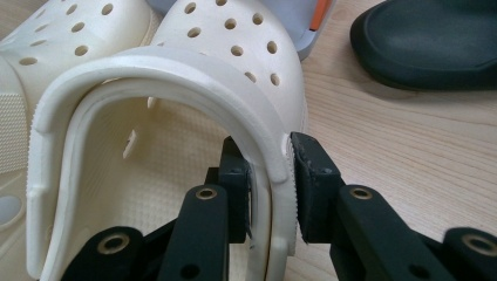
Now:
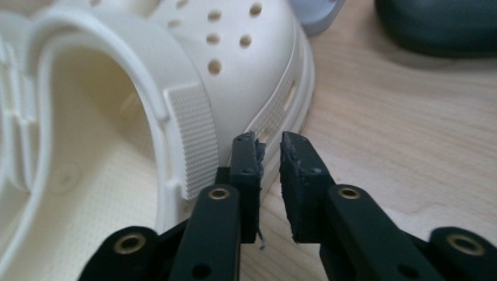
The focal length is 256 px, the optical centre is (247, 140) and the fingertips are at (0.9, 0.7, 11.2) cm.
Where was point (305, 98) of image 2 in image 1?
[303, 128]
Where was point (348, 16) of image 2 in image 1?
[325, 45]
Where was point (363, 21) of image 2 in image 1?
[339, 52]
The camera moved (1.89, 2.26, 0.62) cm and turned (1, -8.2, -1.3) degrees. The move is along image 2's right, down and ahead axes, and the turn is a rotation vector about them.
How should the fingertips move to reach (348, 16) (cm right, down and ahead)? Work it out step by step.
Same point in image 1: (325, 45)
Lens distortion: small
With the camera's turn undone = (325, 45) rotated by (-1, 8.2, 1.3) degrees = (369, 47)
Parallax in y = 47 - 16 = 31 px
Pixels from centre = 47 - 140 = -93 px
Depth = (focal length × move down - pixels from centre × move ahead) / parallax = (256 × 2.26 - (-93) × 0.62) / 31 = (578.56 - (-57.66)) / 31 = 636.22 / 31 = 20.5 cm
Right of the camera = (x - centre x) × depth / focal length = (348 - 247) × 20.5 / 256 = 8.1 cm
Down from the camera = (y - centre y) × depth / focal length = (16 - 140) × 20.5 / 256 = -9.9 cm
Offset = (right, down, depth) - fingertips = (8.1, -9.9, 20.5) - (0.9, 0.7, 11.2) = (7.2, -10.6, 9.3) cm
Would closing now pinch that exact spot? no
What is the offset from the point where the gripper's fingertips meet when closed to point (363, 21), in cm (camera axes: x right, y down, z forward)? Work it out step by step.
Same point in image 1: (339, 52)
Lens distortion: small
With the camera's turn undone = (339, 52) rotated by (-1, 8.2, 1.3) degrees = (384, 54)
Parallax in y = 54 - 21 = 33 px
Pixels from centre = 54 - 140 = -86 px
Depth = (focal length × move down - pixels from centre × move ahead) / parallax = (256 × 2.26 - (-86) × 0.62) / 33 = (578.56 - (-53.32)) / 33 = 631.88 / 33 = 19.1 cm
Right of the camera = (x - centre x) × depth / focal length = (363 - 247) × 19.1 / 256 = 8.7 cm
Down from the camera = (y - centre y) × depth / focal length = (21 - 140) × 19.1 / 256 = -8.9 cm
Offset = (right, down, depth) - fingertips = (8.7, -8.9, 19.1) - (0.9, 0.7, 11.2) = (7.8, -9.6, 7.9) cm
Would closing now pinch that exact spot? no
